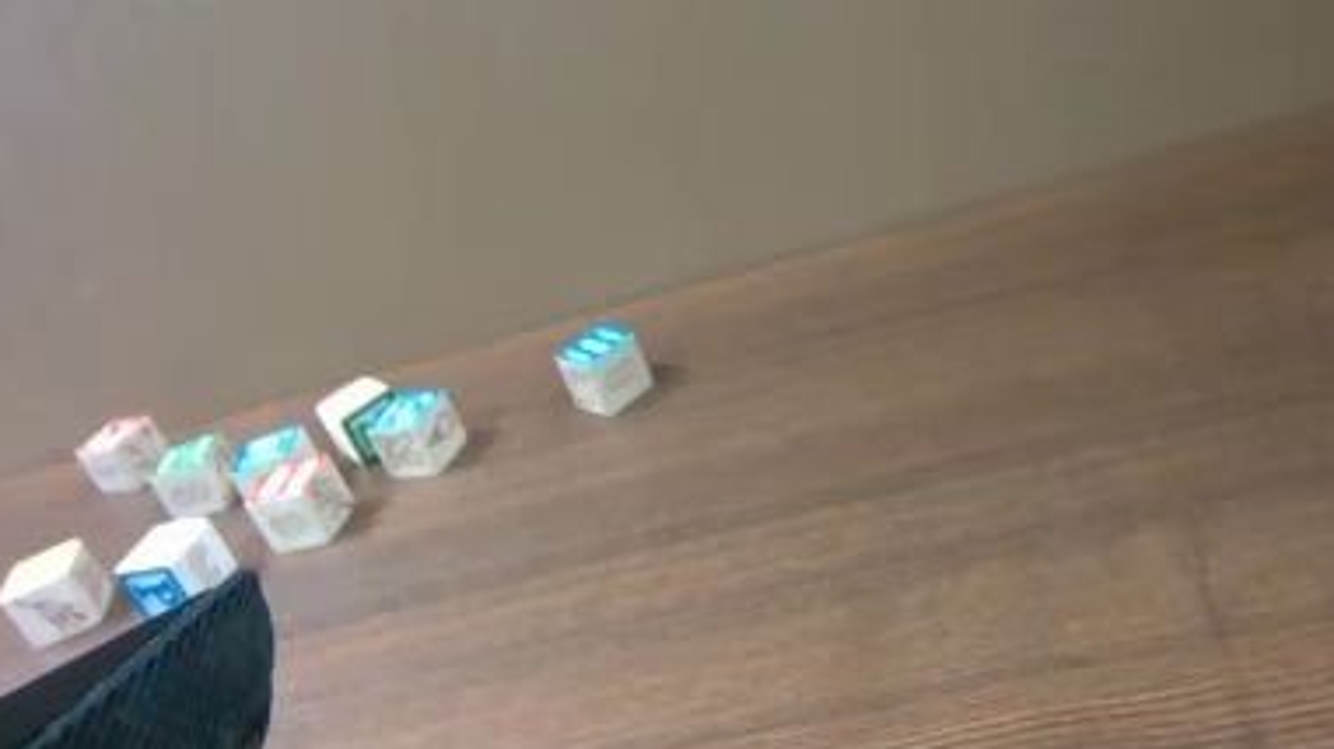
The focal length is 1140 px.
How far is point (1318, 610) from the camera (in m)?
0.319
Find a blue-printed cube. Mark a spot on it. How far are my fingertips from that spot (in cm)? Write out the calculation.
Where the fingertips would meet: pixel (816, 648), depth ~ 9.5 cm
Blue-printed cube: pixel (414, 428), depth ~ 53.2 cm
Ahead = object depth - fingertip depth = 53.2 - 9.5 = 43.7 cm
Right of the fingertips ~ -19.0 cm
Down from the fingertips ~ 5.8 cm
Distance = sqrt(ahead**2 + right**2 + down**2) = sqrt(43.7**2 + (-19.0)**2 + 5.8**2) = 48.0 cm
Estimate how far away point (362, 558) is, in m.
0.493
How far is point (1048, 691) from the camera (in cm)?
32.3
